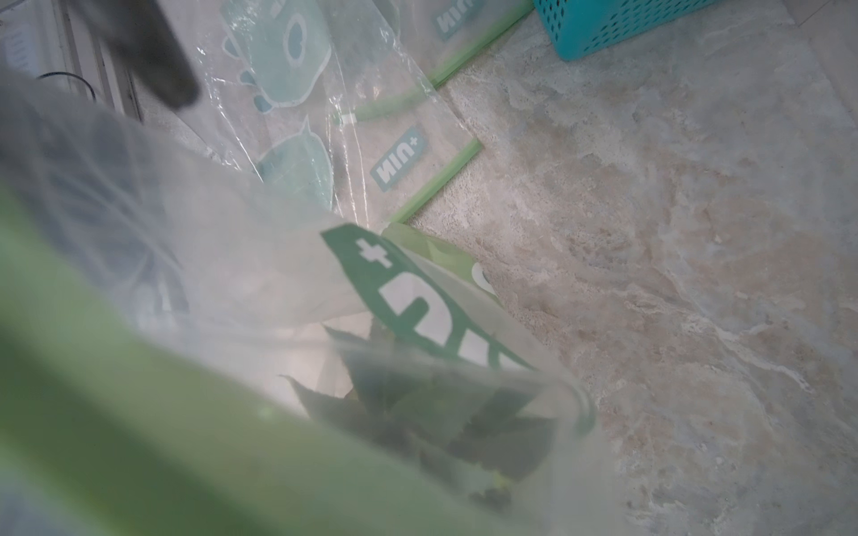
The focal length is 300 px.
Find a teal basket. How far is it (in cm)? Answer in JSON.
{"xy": [585, 25], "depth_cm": 27.1}
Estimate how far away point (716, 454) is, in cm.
27.7
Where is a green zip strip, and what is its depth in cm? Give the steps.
Position in the image: (430, 188)
Endpoints: (395, 222), (479, 142)
Size in pixels = √((479 − 395)² + (222 − 142)²) = 116 px
Actual size ≈ 12.5 cm
Distance from the camera = focal length × actual size / size in pixels = 300 × 12.5 / 116 = 32.3 cm
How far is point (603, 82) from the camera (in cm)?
32.8
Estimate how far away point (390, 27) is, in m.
0.347
